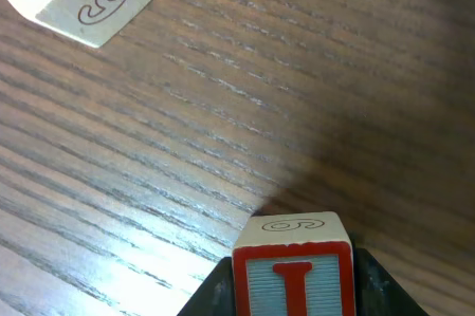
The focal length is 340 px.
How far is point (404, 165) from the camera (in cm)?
11.2
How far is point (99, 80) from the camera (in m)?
0.112
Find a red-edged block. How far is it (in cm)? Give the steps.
Pixel: (292, 253)
Opposite edges: (235, 285), (352, 279)
Size in pixels = √((352 − 235)² + (285 − 279)²) = 117 px
Physical size ≈ 2.8 cm
Distance from the camera = focal length × physical size / size in pixels = 340 × 2.8 / 117 = 8.1 cm
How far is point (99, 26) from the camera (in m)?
0.102
